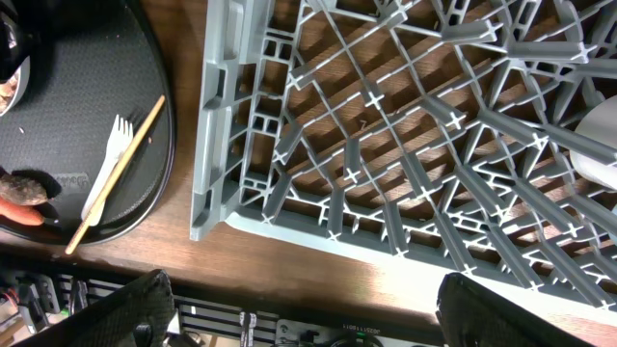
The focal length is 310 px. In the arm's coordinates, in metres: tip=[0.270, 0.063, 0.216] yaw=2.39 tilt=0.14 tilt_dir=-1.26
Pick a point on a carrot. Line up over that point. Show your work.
Carrot: at (22, 215)
Spot straight below the gripper: (334, 127)
Offset right in the picture ≈ -0.372 m
Offset up in the picture ≈ -0.118 m
Picture right, in the arm's axes = (cos(yaw), sin(yaw)) = (cos(2.39), sin(2.39)) = (-0.731, 0.683)
Picture up, in the arm's axes = (-sin(yaw), cos(yaw)) = (-0.683, -0.731)
Move = offset right × picture right + offset up × picture up = -0.372 × (-0.731, 0.683) + (-0.118) × (-0.683, -0.731) = (0.353, -0.168) m
New position = tip + move = (0.270, 0.063) + (0.353, -0.168) = (0.623, -0.105) m
Length of the move = √(0.353² + (-0.168)²) = 0.391 m
Lined up before the move (within 0.02 m)? 0.391 ≥ 0.02, so no
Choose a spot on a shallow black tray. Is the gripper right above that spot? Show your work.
Shallow black tray: at (97, 75)
Spot straight below the gripper: (334, 127)
Offset right in the picture ≈ -0.242 m
Offset up in the picture ≈ 0.046 m
Picture right, in the arm's axes = (cos(yaw), sin(yaw)) = (cos(2.39), sin(2.39)) = (-0.731, 0.683)
Picture up, in the arm's axes = (-sin(yaw), cos(yaw)) = (-0.683, -0.731)
Move = offset right × picture right + offset up × picture up = -0.242 × (-0.731, 0.683) + 0.046 × (-0.683, -0.731) = (0.145, -0.199) m
New position = tip + move = (0.270, 0.063) + (0.145, -0.199) = (0.415, -0.136) m
Length of the move = √(0.145² + (-0.199)²) = 0.246 m
Lined up (within 0.02 m)? 0.246 ≥ 0.02, so no
